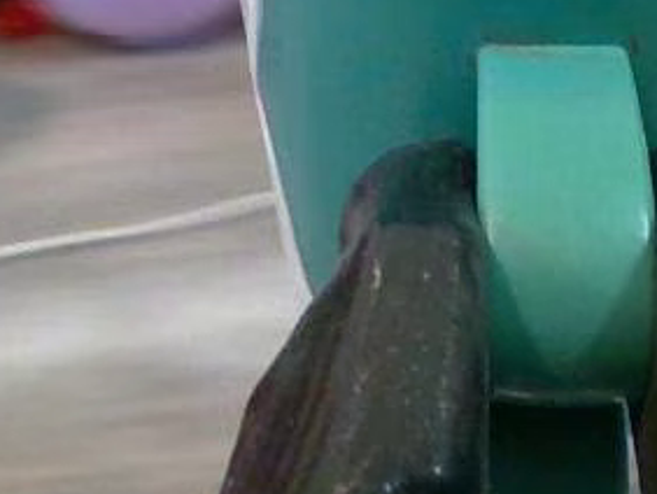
Which is farther from the spot the photo was taken from, point [115, 113] or point [485, 59]?
Answer:
point [115, 113]
How far apart are point [266, 406] and point [485, 59] in real space, point to point? Give it in centimeters. Digits only.
Answer:
4.0
What's the z-distance of point [266, 406] from the camera? Give it in centimeters. Digits only.
Answer:
6.7
What is the direct line distance between point [641, 383] and point [38, 238]? Give it in centimeters. Digits only.
Answer:
30.0
Point [38, 238] closer than point [571, 85]?
Answer:
no
Can you see whether point [301, 143] or point [641, 383] is farther from the camera?
Answer:
point [301, 143]
Please estimate how far point [301, 143] lies from point [571, 85]. Give it in centimeters. Digits only.
Answer:
4.5
